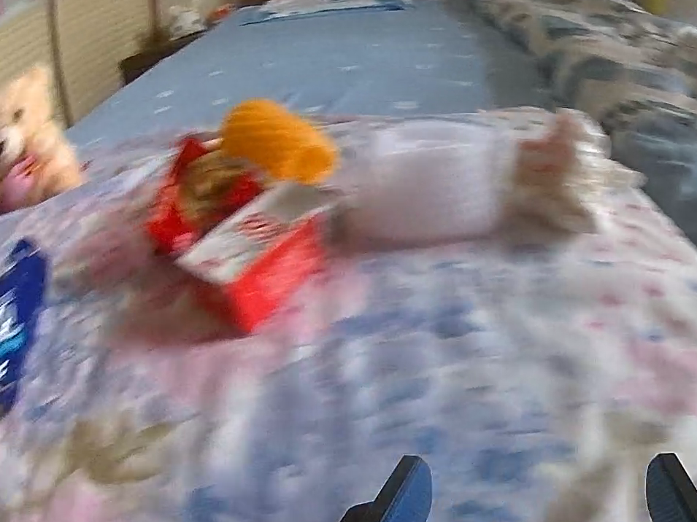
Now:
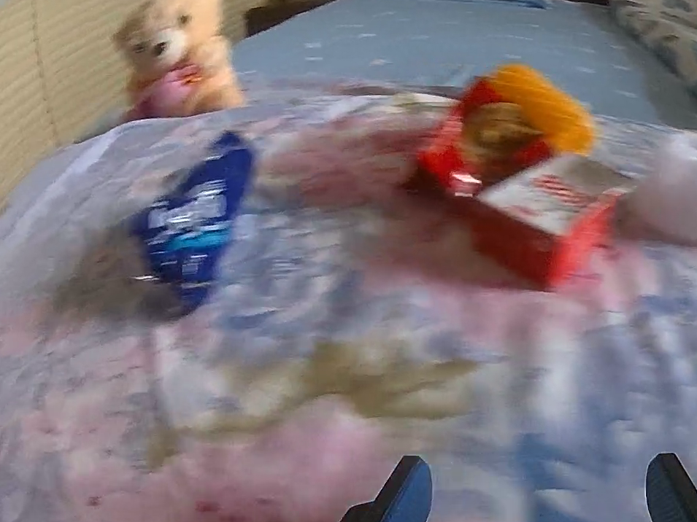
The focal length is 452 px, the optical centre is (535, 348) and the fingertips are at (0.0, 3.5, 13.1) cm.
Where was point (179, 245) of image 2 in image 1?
out of view
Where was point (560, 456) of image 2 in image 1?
[223, 508]
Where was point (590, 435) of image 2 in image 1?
[252, 484]
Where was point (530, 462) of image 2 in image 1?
[200, 515]
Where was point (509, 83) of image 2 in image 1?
[236, 123]
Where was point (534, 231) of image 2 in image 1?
[209, 284]
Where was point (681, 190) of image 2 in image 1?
[391, 189]
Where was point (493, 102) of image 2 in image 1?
[199, 156]
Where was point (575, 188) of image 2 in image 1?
[276, 221]
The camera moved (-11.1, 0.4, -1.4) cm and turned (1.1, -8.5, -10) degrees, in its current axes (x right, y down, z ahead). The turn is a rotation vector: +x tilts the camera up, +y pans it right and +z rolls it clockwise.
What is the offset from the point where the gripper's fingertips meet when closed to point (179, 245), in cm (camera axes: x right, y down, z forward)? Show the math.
Match in image 1: out of view, so can't triangulate
Depth: about 14.7 cm
Right of the camera: about -15.5 cm
Down from the camera: about -4.5 cm
From the fingertips = (right, down, depth) - fingertips = (-15.5, -4.5, 14.7) - (0.0, 3.5, 13.1) = (-15.5, -8.0, 1.6) cm
Would closing now pinch that exact spot? no
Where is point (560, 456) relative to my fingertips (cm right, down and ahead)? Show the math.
Match in image 1: (223, 508)
Lens distortion: too large to triangulate
Depth: about 15.7 cm
Right of the camera = (x - centre x) * depth / focal length = (560 - 535) * 15.7 / 452 = 0.9 cm
Down from the camera = (y - centre y) * depth / focal length = (456 - 348) * 15.7 / 452 = 3.8 cm
From the fingertips = (right, down, depth) - fingertips = (0.9, 3.8, 15.7) - (0.0, 3.5, 13.1) = (0.9, 0.3, 2.6) cm
Would closing now pinch that exact spot? no
